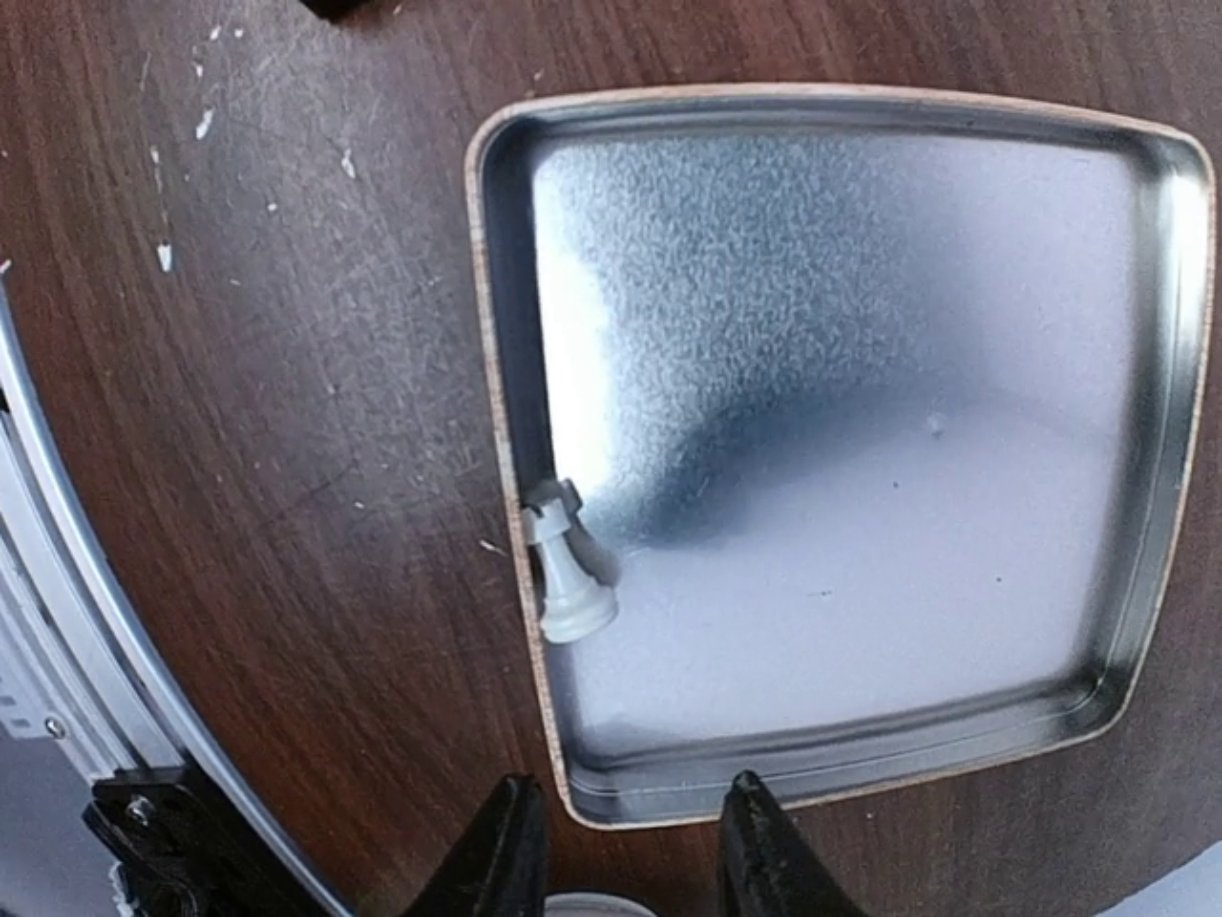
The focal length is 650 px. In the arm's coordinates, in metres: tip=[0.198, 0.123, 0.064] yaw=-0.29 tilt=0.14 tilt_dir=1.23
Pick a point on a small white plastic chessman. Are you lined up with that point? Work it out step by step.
Small white plastic chessman: at (579, 606)
Spot straight below the gripper: (627, 620)
Error right in the image ≈ -0.010 m
Error up in the image ≈ 0.012 m
Image right, in the arm's axes = (cos(yaw), sin(yaw)) = (cos(-0.29), sin(-0.29)) = (0.958, -0.286)
Image up, in the arm's axes = (-sin(yaw), cos(yaw)) = (0.286, 0.958)
Move = error right · image right + error up · image up = -0.010 · (0.958, -0.286) + 0.012 · (0.286, 0.958) = (-0.006, 0.014) m
Target = tip + move = (0.198, 0.123) + (-0.006, 0.014) = (0.192, 0.137) m
Length of the move = √((-0.006)² + 0.014²) = 0.015 m
Lined up (within 0.02 m)? 0.015 < 0.02, so yes
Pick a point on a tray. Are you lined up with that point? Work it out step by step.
Tray: at (850, 352)
Spot straight below the gripper: (627, 620)
Error right in the image ≈ 0.048 m
Error up in the image ≈ 0.061 m
Image right, in the arm's axes = (cos(yaw), sin(yaw)) = (cos(-0.29), sin(-0.29)) = (0.958, -0.286)
Image up, in the arm's axes = (-sin(yaw), cos(yaw)) = (0.286, 0.958)
Move = error right · image right + error up · image up = 0.048 · (0.958, -0.286) + 0.061 · (0.286, 0.958) = (0.063, 0.045) m
Target = tip + move = (0.198, 0.123) + (0.063, 0.045) = (0.261, 0.168) m
Length of the move = √(0.063² + 0.045²) = 0.077 m
Lined up (within 0.02 m)? 0.077 ≥ 0.02, so no
